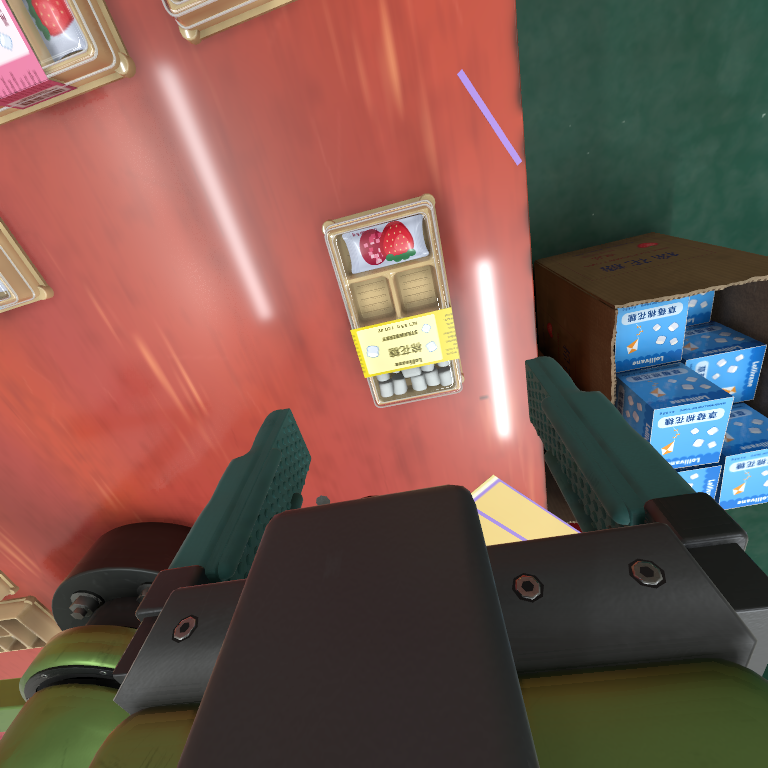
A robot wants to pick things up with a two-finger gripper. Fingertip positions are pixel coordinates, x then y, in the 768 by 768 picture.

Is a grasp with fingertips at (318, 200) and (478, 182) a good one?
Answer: No

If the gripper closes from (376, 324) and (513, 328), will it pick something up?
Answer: No

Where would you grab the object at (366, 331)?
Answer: [[335, 323], [466, 293]]

